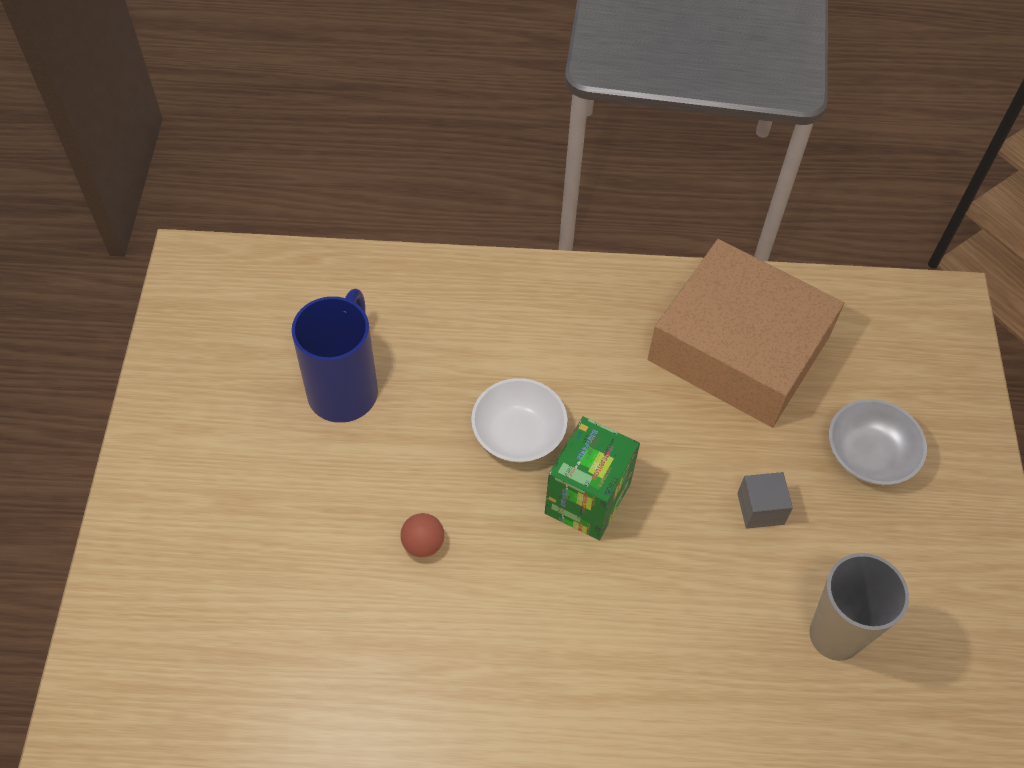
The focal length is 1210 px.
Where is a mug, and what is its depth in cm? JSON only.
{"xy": [341, 376], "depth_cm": 110.2}
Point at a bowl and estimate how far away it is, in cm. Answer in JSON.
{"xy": [519, 420], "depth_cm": 117.3}
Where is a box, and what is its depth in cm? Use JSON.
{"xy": [744, 331], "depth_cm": 116.4}
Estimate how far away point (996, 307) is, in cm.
235.2
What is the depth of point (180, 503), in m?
1.123
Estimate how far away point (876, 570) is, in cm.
100.7
